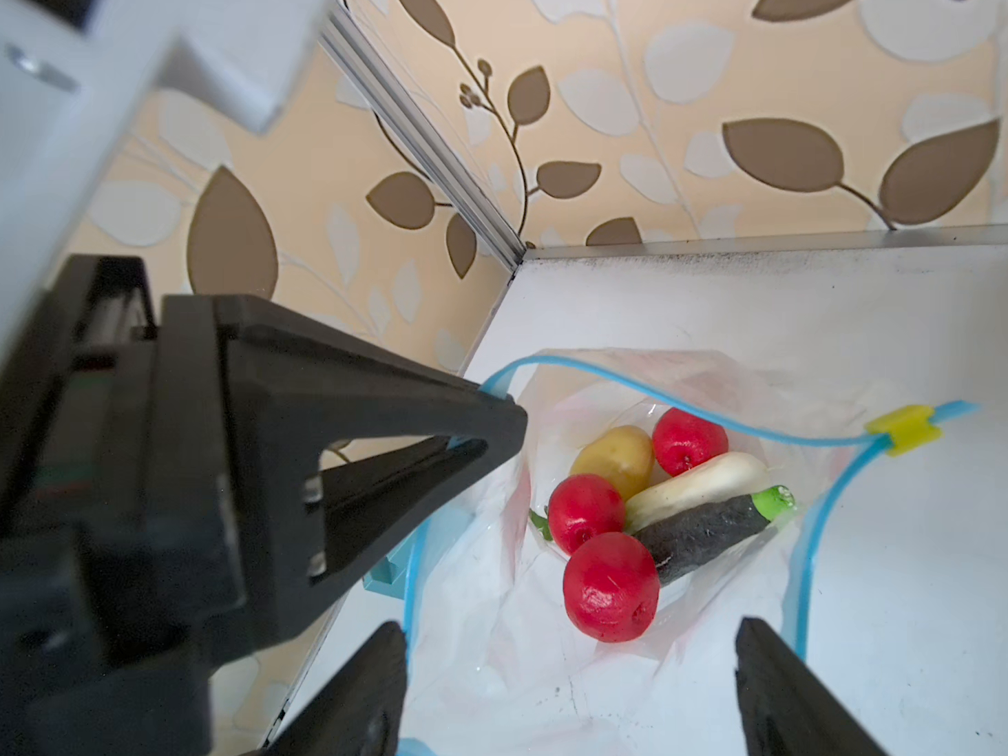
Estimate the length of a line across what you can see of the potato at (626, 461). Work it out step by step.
True span ≈ 5.8 cm
Edge pixels: (588, 444), (650, 472)
Span in pixels = sqrt((650 - 588)^2 + (472 - 444)^2) = 68 px
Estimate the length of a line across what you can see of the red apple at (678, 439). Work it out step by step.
True span ≈ 5.2 cm
Edge pixels: (654, 451), (713, 423)
Span in pixels = sqrt((713 - 654)^2 + (451 - 423)^2) = 65 px
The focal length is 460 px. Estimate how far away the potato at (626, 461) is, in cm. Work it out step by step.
Depth = focal length * true span / span in pixels = 460 * 5.8 / 68 = 39.2 cm
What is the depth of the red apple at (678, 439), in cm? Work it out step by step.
Depth = focal length * true span / span in pixels = 460 * 5.2 / 65 = 36.8 cm
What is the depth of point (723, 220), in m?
0.53
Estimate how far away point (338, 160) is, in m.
0.56
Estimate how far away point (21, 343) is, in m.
0.08
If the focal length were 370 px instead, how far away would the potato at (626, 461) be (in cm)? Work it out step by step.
Depth = focal length * true span / span in pixels = 370 * 5.8 / 68 = 31.6 cm
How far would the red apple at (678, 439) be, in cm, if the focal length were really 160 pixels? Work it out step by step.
Depth = focal length * true span / span in pixels = 160 * 5.2 / 65 = 12.8 cm
